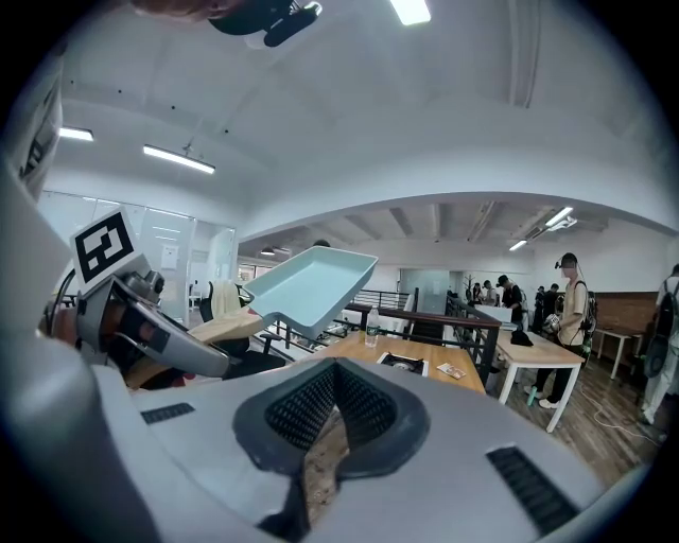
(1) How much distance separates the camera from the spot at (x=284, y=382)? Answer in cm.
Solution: Roughly 7.1 cm.
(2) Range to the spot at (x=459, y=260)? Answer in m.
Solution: Roughly 5.031 m.
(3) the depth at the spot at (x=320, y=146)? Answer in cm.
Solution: Maybe 222.3 cm.
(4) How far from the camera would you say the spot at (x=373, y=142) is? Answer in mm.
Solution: I'd estimate 1708 mm.
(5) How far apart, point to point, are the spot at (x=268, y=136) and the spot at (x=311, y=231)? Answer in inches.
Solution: roughly 148.8 in
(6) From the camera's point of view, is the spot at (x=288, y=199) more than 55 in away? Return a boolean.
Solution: true
